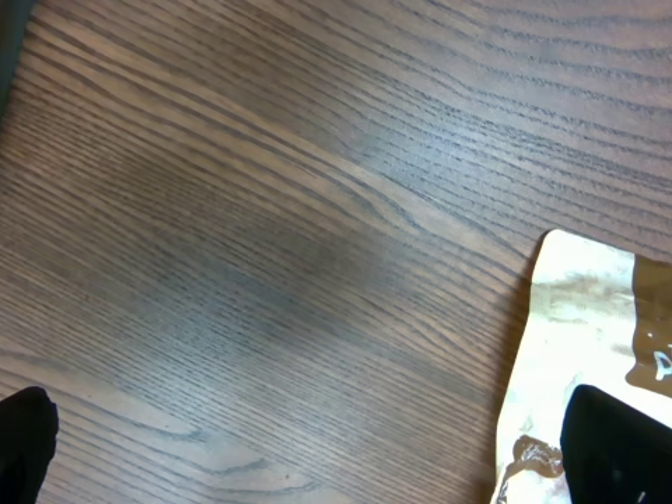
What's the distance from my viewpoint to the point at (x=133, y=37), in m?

0.194

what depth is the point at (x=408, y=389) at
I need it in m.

0.238

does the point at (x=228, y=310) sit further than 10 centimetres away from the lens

Yes

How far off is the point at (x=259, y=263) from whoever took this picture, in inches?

8.6

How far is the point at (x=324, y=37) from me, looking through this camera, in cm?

19.9

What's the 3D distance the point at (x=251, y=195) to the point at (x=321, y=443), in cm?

13.7

